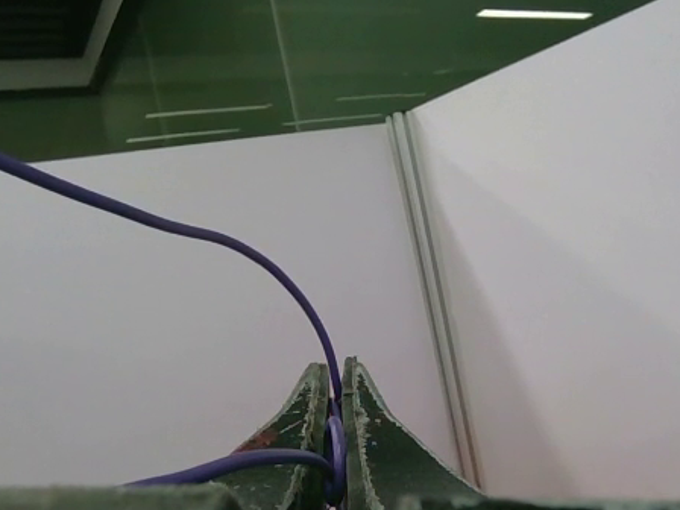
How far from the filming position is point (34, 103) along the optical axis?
184.00 inches

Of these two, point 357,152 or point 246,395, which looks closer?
point 246,395

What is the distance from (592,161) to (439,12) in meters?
1.86

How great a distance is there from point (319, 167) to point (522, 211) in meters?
0.32

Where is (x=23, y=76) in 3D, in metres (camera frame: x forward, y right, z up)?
(4.645, -2.412, 1.355)

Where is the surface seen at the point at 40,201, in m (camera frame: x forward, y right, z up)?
(0.730, -0.363, 0.065)

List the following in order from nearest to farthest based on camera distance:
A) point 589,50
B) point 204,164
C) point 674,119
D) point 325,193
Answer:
point 674,119
point 589,50
point 204,164
point 325,193

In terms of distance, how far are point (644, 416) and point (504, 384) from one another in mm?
229

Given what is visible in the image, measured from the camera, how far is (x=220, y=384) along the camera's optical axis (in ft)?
2.61

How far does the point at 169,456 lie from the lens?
2.460 feet

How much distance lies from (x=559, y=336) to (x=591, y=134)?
0.26m

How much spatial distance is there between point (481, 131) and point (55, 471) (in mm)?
705

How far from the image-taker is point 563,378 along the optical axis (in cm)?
78.6

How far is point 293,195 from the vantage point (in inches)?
35.60

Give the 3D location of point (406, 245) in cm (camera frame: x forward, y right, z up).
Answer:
(98.5, 10.9, 1.5)

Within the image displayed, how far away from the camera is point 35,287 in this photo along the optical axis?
2.328 feet

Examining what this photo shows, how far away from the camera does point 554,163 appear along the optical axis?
74.7 centimetres

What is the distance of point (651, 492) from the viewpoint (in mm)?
695

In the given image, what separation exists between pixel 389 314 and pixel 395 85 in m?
1.78

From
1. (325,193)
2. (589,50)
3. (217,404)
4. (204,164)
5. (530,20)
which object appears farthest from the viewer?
(530,20)

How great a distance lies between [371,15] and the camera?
8.390ft

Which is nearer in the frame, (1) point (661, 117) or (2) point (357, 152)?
(1) point (661, 117)
